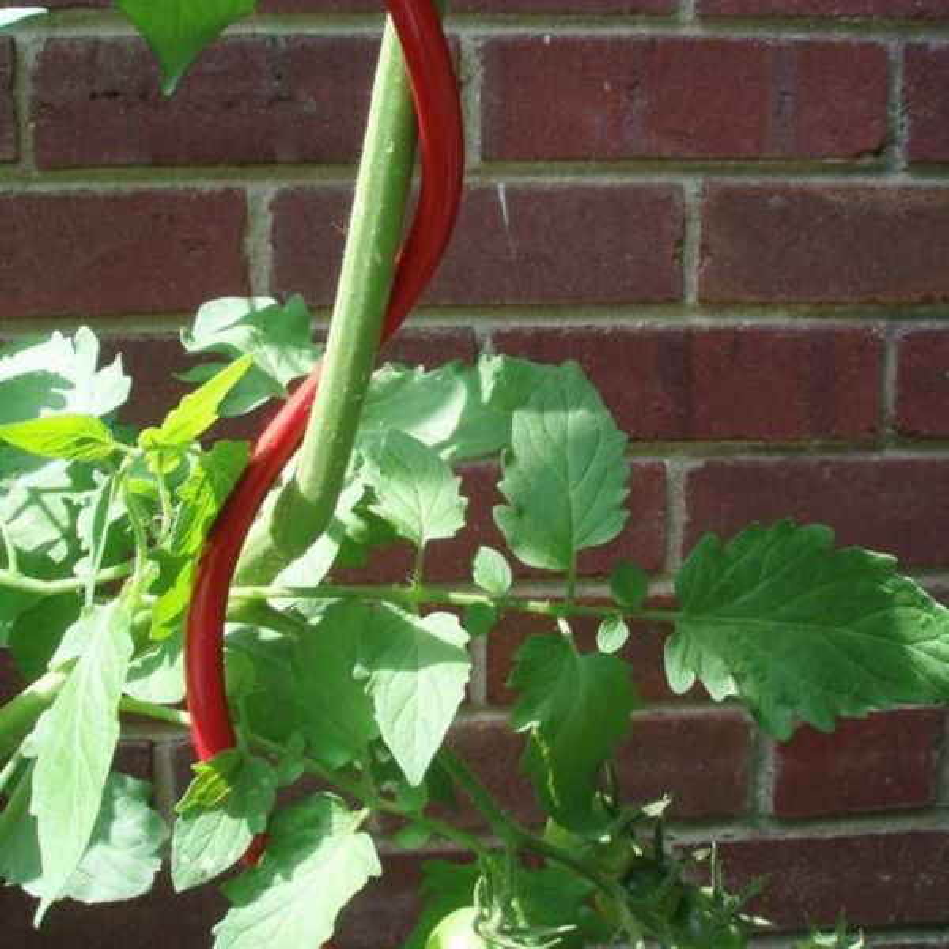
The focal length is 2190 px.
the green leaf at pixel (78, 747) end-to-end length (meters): 0.102
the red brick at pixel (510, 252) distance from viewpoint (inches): 46.4
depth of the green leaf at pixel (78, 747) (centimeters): 68.6
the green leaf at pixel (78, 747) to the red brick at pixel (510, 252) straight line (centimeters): 55.1
